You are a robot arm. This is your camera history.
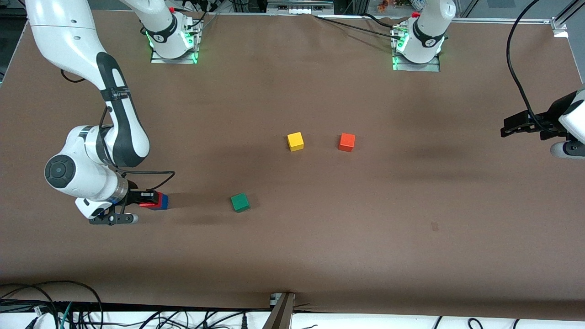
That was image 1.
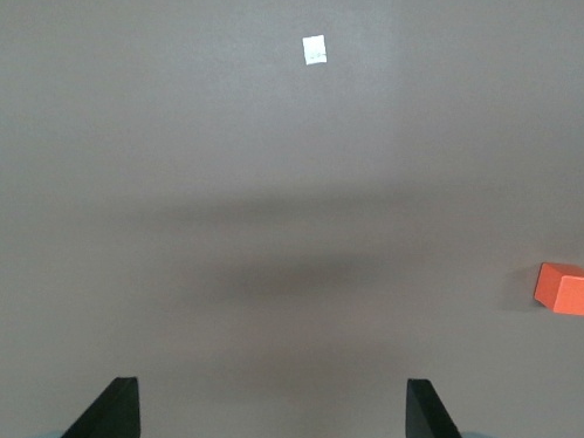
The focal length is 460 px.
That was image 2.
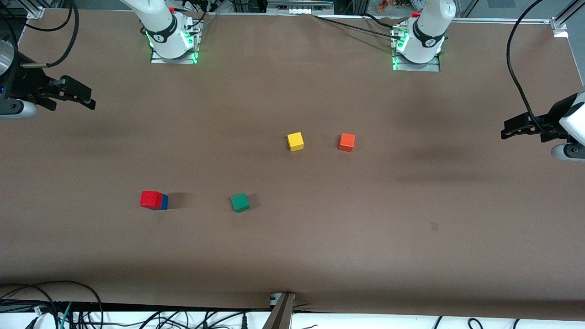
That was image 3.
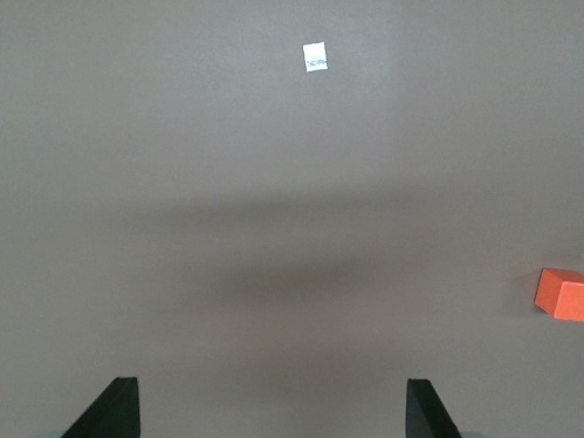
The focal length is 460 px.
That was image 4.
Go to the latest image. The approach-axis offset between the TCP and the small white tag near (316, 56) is 0.376 meters.
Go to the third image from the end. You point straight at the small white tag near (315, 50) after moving 0.023 meters to the right and 0.220 meters up.
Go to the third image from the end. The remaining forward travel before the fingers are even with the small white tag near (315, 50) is 0.374 meters.
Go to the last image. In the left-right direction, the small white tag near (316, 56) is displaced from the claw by 0.025 meters to the right.
